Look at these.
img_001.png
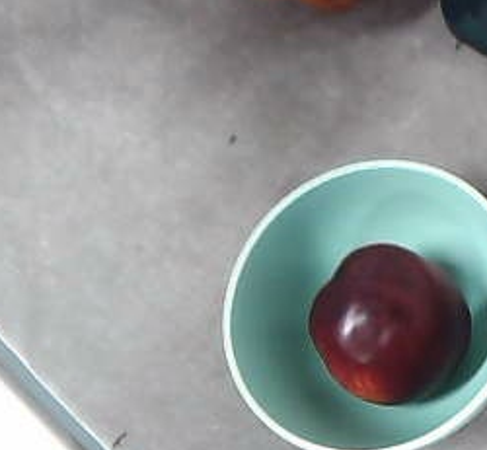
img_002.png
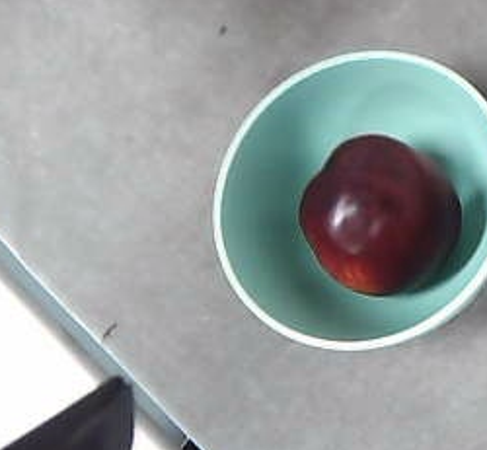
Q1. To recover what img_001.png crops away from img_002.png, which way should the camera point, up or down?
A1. Down

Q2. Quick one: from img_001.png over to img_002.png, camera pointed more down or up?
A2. Down

